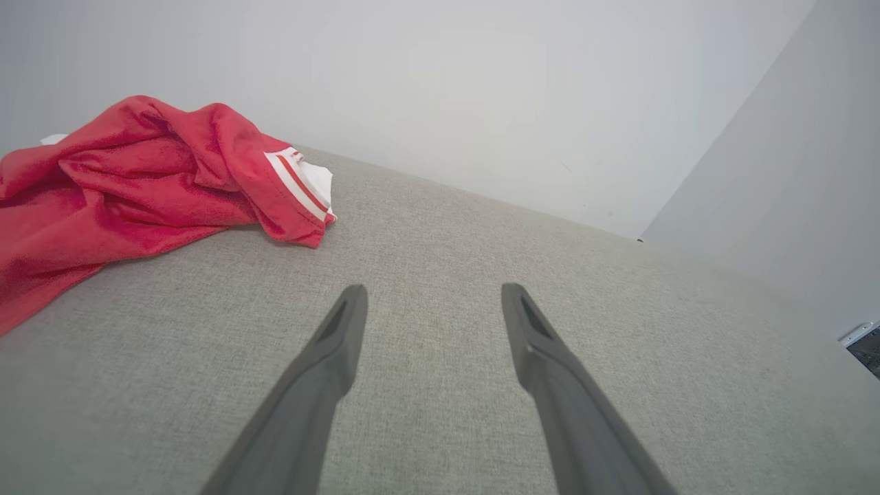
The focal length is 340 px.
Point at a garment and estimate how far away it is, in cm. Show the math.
Position in the image: (131, 193)
Edge pixels: (122, 100), (165, 252)
Size in pixels = √((165 - 122)² + (252 - 100)²) = 158 px
Real size ≈ 10.8 cm
Distance = focal length × real size / size in pixels = 340 × 10.8 / 158 = 23.2 cm
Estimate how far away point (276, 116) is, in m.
0.586
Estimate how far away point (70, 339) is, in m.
0.172
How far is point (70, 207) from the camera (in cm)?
21.0
